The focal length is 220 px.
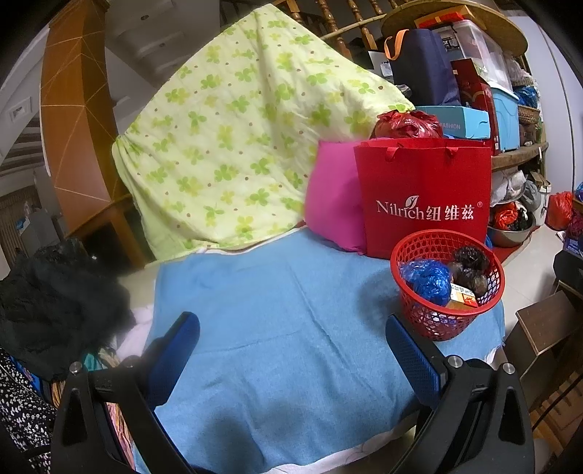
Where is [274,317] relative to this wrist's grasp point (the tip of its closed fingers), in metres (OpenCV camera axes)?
(-0.040, 0.132, 0.408)

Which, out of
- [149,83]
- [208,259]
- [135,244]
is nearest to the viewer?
[208,259]

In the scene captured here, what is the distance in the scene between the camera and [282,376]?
0.386m

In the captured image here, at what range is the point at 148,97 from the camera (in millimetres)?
2627

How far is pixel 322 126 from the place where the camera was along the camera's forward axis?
81.2cm

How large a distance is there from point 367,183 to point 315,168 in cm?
35.7

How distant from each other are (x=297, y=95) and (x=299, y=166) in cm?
34.8

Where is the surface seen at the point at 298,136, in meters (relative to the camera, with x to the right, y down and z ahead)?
(0.033, -0.503, 0.905)

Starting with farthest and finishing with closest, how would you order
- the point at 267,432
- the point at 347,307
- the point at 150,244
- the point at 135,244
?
the point at 150,244, the point at 135,244, the point at 347,307, the point at 267,432

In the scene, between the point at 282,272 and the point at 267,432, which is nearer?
the point at 267,432

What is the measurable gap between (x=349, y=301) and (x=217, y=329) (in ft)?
1.146

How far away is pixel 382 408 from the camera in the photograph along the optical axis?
27.6cm

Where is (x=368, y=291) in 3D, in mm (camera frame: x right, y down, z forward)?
(189, 102, 523)

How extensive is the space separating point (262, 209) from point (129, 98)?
12.821 ft

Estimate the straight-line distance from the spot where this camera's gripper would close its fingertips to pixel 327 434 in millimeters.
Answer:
293

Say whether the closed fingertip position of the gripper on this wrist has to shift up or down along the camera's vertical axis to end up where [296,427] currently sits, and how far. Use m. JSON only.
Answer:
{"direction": "down", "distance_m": 0.256}

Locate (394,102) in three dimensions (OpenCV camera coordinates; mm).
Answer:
(376, -537, 619)

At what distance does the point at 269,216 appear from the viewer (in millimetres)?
1069

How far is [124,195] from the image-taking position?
3.045 feet

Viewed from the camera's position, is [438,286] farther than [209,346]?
No

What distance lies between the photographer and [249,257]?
86.8cm

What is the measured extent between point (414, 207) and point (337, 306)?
293 mm

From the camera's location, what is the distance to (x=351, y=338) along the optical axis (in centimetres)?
42.1

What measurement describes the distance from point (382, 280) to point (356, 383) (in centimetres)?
28.7

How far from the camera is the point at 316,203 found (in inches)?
30.32

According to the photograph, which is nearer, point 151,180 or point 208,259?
point 208,259

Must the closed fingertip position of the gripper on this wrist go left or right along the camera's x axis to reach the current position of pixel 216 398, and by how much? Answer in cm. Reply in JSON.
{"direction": "left", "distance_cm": 15.0}
